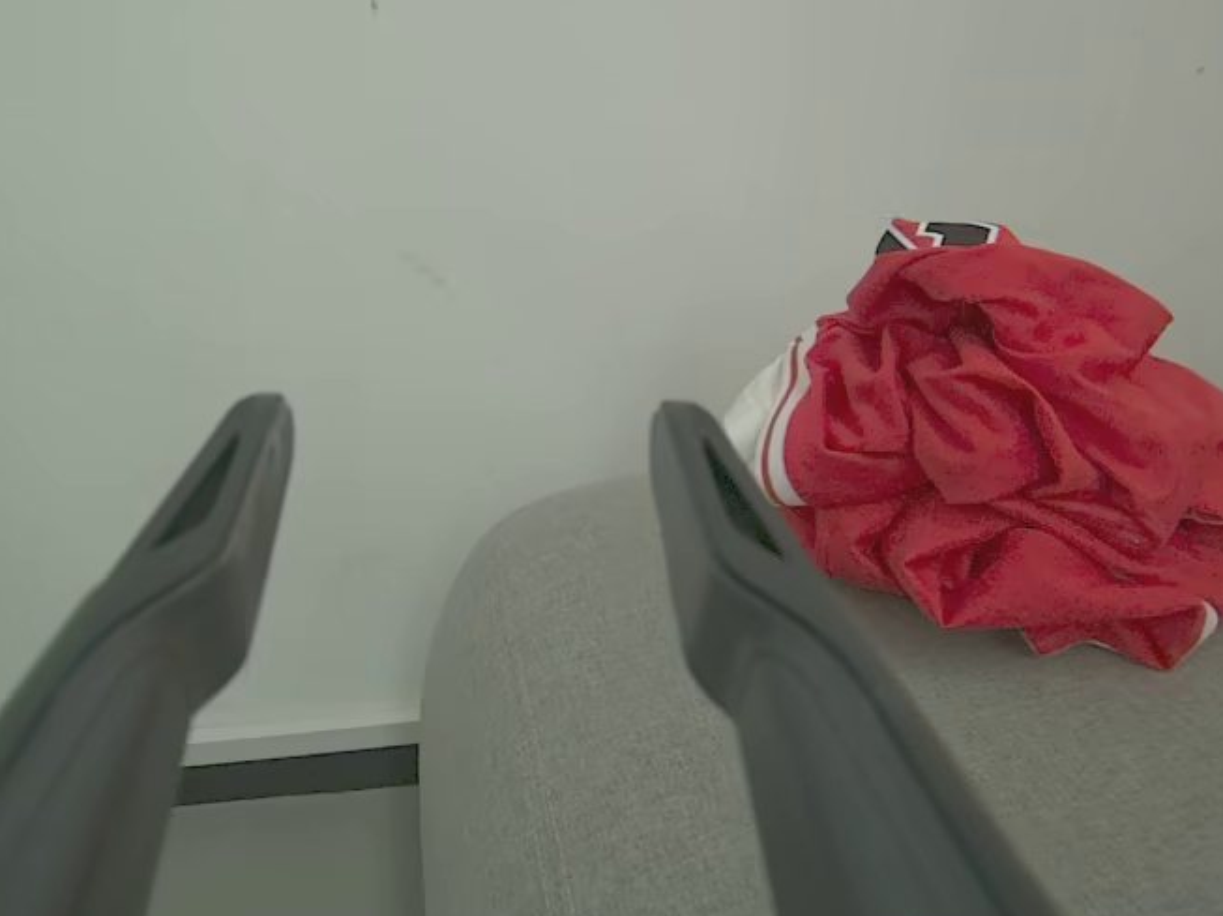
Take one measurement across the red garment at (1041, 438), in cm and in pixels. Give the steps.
Physical span ≈ 13.9 cm
Edge pixels: (968, 627), (1106, 273)
Apparent span = √((1106 - 968)² + (627 - 273)²) = 380 px
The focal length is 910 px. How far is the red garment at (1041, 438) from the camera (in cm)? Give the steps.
Depth = focal length × physical span / apparent span = 910 × 13.9 / 380 = 33.3 cm
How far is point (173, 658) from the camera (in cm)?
7.8
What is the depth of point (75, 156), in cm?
54.9
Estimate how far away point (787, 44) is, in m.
0.565
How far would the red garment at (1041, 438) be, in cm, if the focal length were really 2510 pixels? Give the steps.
Depth = focal length × physical span / apparent span = 2510 × 13.9 / 380 = 91.8 cm
